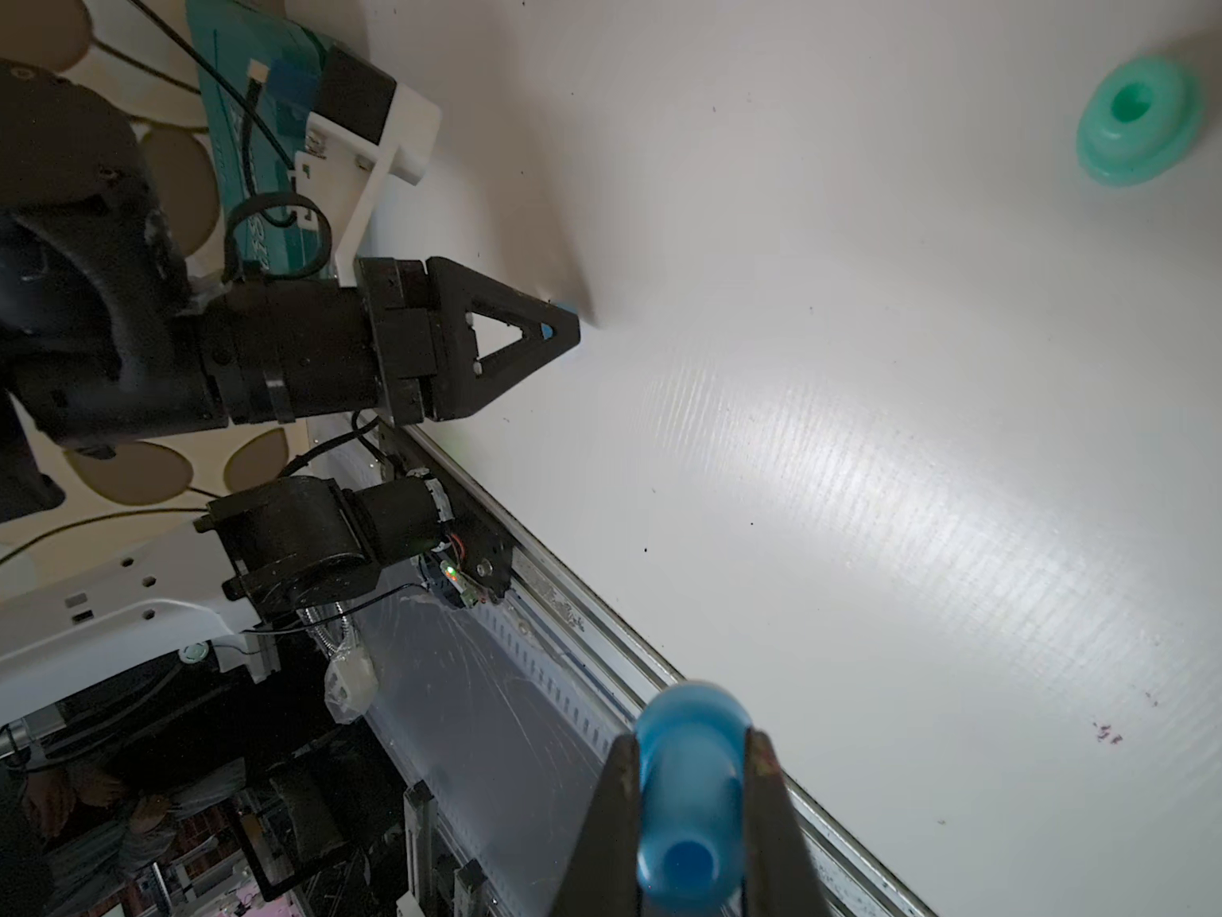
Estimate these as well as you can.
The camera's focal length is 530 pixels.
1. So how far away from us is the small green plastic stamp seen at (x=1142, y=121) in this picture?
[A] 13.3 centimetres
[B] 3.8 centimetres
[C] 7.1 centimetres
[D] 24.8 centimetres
[A] 13.3 centimetres
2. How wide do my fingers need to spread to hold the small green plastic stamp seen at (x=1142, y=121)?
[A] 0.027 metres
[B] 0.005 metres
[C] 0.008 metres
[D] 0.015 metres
[A] 0.027 metres
